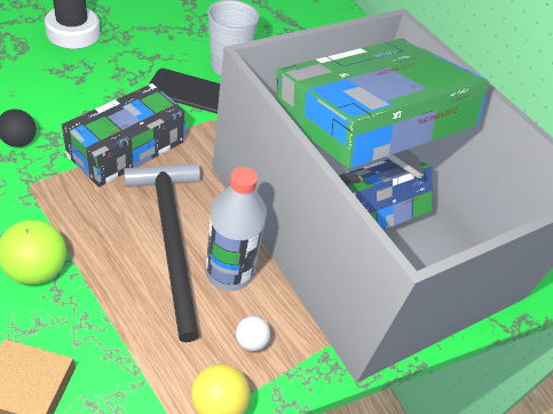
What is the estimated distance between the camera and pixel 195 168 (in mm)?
895

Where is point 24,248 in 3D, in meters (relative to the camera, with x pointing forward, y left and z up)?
(0.702, 0.301, -0.050)

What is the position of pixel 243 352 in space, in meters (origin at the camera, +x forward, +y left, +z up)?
(0.734, 0.041, -0.182)

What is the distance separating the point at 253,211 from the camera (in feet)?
2.279

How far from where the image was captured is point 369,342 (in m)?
0.674

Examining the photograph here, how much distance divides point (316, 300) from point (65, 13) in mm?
686

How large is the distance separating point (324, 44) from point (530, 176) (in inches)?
12.93

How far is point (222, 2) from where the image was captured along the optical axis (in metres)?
1.061

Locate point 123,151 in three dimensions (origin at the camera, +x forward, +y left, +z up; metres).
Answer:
(0.867, 0.223, 0.080)

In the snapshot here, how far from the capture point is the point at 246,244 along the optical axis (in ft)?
2.360

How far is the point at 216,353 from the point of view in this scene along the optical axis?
2.386ft

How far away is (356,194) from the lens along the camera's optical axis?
812 mm

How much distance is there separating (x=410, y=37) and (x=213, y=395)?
0.585 m

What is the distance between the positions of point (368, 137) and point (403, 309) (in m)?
0.204

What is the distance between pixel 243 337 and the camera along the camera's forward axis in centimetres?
71.2

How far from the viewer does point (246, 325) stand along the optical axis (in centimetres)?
71.4
